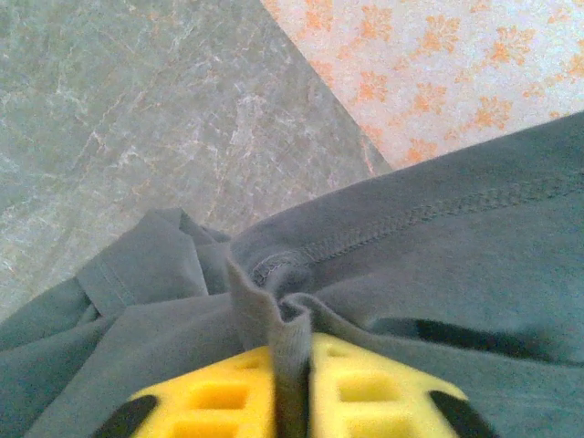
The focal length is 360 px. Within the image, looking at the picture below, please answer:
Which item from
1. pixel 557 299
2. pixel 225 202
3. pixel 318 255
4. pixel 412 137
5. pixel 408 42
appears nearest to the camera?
pixel 557 299

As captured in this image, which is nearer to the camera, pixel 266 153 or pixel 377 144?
pixel 266 153

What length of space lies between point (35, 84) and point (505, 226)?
0.349 metres

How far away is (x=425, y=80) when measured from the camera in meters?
0.552

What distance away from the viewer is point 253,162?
413 mm

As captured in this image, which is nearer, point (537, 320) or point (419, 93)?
point (537, 320)

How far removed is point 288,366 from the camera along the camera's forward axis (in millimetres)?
74

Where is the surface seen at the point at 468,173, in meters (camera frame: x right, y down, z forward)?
(0.047, -0.012, 0.092)

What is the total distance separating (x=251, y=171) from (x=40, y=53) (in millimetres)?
217

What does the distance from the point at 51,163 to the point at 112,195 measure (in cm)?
4.9

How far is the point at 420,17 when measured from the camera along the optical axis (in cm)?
50.5

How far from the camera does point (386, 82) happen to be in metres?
0.580

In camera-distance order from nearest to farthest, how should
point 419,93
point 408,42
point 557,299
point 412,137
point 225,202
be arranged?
point 557,299, point 225,202, point 408,42, point 419,93, point 412,137

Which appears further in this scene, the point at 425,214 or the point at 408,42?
the point at 408,42

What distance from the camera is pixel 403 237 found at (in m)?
0.098

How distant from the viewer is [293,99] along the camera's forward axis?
0.504 metres

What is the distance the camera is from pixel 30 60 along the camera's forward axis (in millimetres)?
294

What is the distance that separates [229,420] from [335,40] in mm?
618

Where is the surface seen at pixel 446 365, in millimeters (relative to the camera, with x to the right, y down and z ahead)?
(36, 33, 82)

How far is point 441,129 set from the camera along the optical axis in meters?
0.585

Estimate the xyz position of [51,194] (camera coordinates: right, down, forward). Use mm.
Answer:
(-179, -19, 270)

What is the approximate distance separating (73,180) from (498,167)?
0.297 m

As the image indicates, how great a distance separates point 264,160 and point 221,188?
3.04 inches
